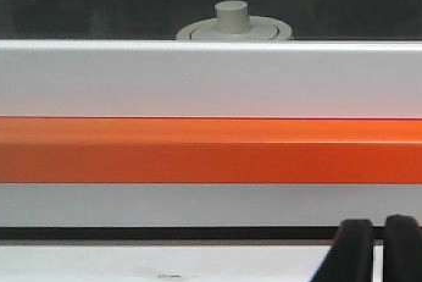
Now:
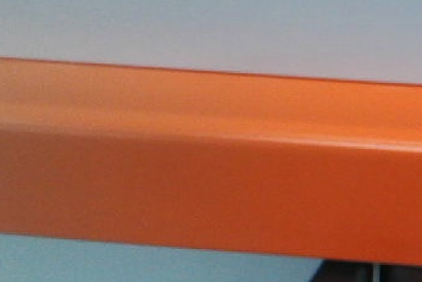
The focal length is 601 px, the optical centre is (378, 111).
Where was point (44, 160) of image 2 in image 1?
[201, 148]
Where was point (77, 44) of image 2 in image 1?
[203, 104]
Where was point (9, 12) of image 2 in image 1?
[176, 93]
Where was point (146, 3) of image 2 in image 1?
[234, 87]
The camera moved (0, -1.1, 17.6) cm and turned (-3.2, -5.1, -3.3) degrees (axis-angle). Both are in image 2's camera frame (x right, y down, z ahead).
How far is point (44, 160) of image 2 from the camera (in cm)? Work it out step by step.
In image 1: (201, 148)
Lens distortion: small
Corrected for the turn = (201, 148) rotated by (3.2, 5.1, 3.3) degrees = (257, 105)
Shift in x = 257 - 44 = 213 px
Pixels from centre = 257 - 378 = -121 px
Depth = (focal length · move right - pixels from centre · move ahead) / shift = (601 · 0 - (-121) · 17.6) / 213 = (0 - (-2129.6)) / 213 = 2129.6 / 213 = 10.0 cm
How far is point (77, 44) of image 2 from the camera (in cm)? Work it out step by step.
In image 1: (203, 104)
Lens distortion: small
Corrected for the turn = (203, 104) rotated by (3.2, 5.1, 3.3) degrees = (261, 63)
Shift in x = 261 - 77 = 184 px
Pixels from centre = 261 - 378 = -117 px
Depth = (focal length · move right - pixels from centre · move ahead) / shift = (601 · 0 - (-117) · 17.6) / 184 = (0 - (-2059.2)) / 184 = 2059.2 / 184 = 11.2 cm
